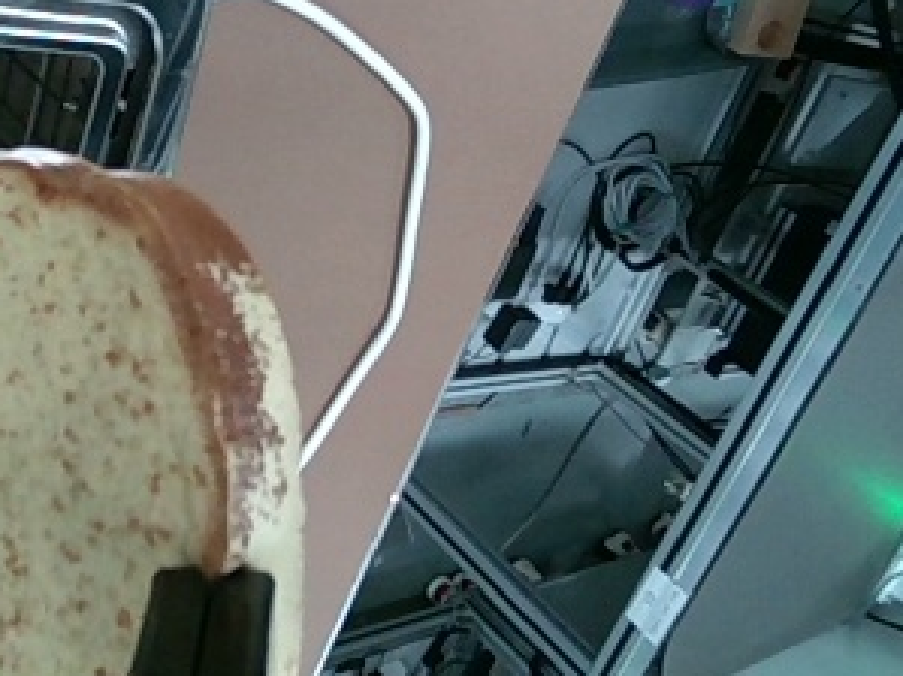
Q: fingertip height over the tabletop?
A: 33.3 centimeters
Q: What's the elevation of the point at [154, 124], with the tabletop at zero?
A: 17.6 centimeters
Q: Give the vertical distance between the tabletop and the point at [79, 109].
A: 17.4 centimeters
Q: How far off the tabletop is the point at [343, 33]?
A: 0.0 centimeters
